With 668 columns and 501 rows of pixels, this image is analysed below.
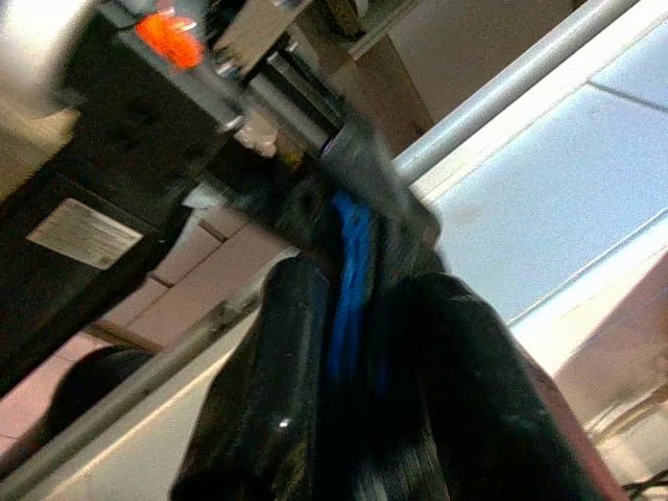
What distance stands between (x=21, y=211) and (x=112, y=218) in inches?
2.10

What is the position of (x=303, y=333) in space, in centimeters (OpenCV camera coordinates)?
(-0.5, 1.4, 6.9)

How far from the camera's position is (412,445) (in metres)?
0.08

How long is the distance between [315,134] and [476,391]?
0.08 metres

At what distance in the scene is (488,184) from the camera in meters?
0.31

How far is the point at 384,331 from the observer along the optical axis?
3.48 inches

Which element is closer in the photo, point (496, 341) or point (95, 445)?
point (496, 341)

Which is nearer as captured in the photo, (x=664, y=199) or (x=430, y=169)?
(x=664, y=199)

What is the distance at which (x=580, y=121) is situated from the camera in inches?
11.83

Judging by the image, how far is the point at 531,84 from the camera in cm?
33.4

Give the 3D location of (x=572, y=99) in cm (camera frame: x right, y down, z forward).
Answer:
(17.9, -11.0, 31.5)

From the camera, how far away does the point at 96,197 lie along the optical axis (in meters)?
0.29

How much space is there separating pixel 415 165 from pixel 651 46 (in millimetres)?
191

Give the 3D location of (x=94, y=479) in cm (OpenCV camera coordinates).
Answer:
(-19.9, 19.3, 34.7)

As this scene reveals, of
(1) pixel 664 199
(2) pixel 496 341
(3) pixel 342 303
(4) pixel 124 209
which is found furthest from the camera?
(4) pixel 124 209

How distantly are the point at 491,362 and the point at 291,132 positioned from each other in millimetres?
84

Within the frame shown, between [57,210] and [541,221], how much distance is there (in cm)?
32.0

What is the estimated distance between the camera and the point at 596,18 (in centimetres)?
32.7

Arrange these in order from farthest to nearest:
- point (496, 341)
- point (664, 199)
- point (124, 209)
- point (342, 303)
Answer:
point (124, 209) → point (664, 199) → point (342, 303) → point (496, 341)

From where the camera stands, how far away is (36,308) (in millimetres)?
327

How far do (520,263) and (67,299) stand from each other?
339mm

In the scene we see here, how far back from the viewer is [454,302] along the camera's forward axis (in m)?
0.07

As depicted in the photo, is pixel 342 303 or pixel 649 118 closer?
pixel 342 303
